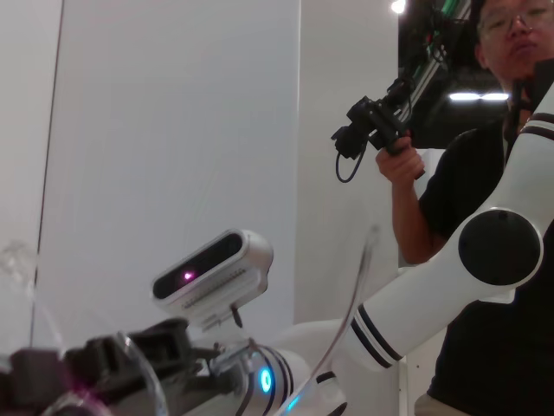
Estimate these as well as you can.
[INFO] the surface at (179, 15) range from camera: 85.0 centimetres
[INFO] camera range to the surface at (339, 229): 183.0 centimetres
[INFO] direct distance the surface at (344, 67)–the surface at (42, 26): 128.6 centimetres
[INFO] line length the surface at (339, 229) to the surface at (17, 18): 128.6 centimetres
